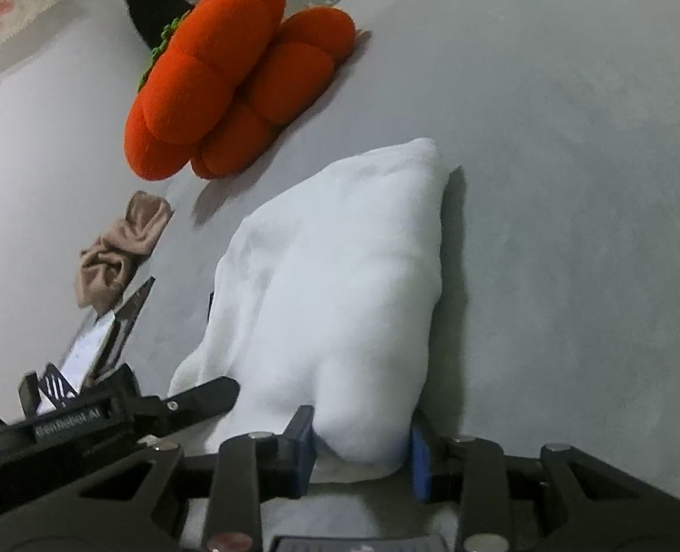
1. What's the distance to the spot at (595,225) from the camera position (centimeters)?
about 14.4 centimeters
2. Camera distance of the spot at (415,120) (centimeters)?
about 30.4 centimeters
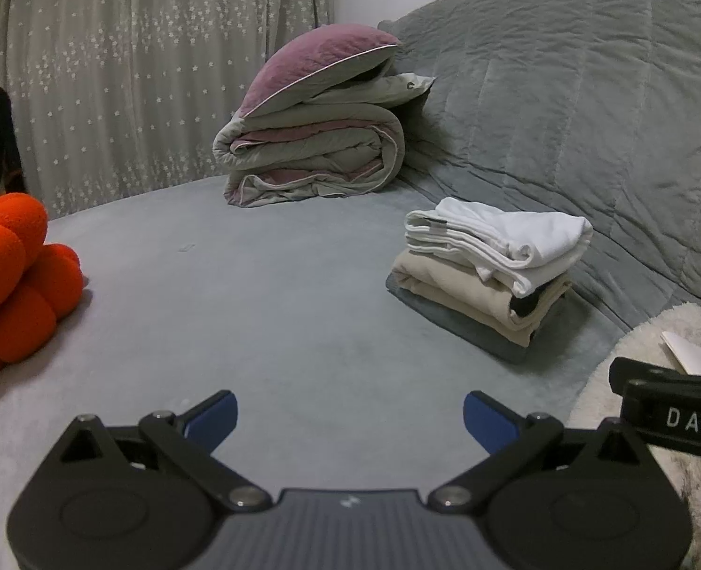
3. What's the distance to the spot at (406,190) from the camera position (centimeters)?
about 85.9 centimeters
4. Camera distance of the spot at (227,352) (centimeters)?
about 36.3 centimeters
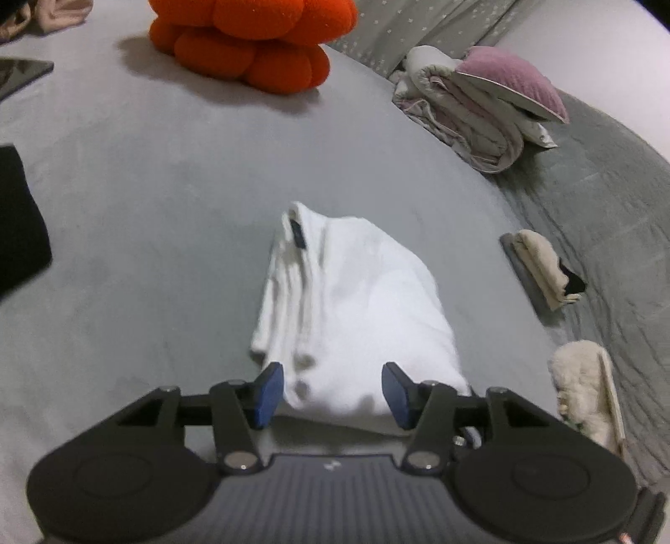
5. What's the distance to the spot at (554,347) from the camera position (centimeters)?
about 51.5 centimeters
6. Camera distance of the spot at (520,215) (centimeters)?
about 88.7 centimeters
